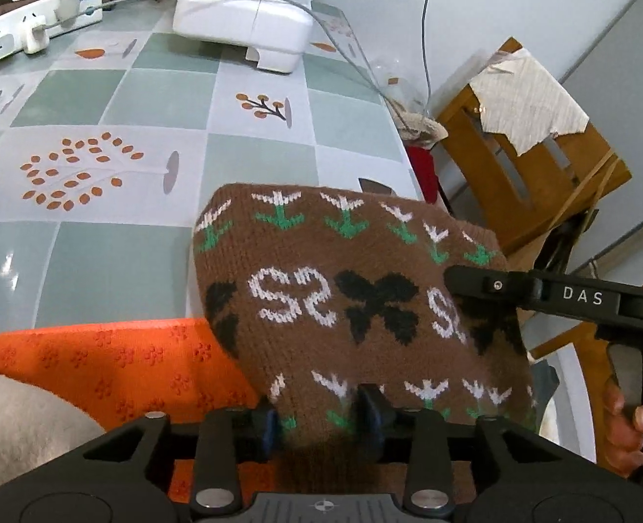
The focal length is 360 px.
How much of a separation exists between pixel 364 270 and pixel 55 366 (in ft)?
0.575

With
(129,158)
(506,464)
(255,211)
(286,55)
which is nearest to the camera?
(506,464)

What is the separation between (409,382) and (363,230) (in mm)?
76

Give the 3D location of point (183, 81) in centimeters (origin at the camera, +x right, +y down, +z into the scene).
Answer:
(-14.1, -18.8, 32.3)

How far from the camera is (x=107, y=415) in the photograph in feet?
0.507

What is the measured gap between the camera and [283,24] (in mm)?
324

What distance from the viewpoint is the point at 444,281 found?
0.192 meters

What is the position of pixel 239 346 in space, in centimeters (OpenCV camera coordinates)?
(-3.1, 3.1, 13.0)

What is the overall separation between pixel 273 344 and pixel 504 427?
8.4 cm

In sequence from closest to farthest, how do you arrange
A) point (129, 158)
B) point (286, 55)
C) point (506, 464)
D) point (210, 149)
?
point (506, 464)
point (129, 158)
point (210, 149)
point (286, 55)

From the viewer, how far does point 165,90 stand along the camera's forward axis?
30.8 cm

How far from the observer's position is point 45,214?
20.1cm

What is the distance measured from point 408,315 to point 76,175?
10.03 inches

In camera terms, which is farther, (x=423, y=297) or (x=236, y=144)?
(x=236, y=144)

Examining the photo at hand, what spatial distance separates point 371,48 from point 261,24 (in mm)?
516

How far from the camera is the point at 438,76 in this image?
815 mm

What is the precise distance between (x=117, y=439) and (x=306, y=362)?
2.90 inches

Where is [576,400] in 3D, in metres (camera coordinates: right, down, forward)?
(1.063, 0.548, 1.145)

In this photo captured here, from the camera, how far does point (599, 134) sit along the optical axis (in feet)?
1.689

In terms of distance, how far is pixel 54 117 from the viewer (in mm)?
247

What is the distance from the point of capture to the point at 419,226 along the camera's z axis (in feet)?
0.662

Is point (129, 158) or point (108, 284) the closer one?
point (108, 284)

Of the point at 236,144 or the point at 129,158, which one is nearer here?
the point at 129,158
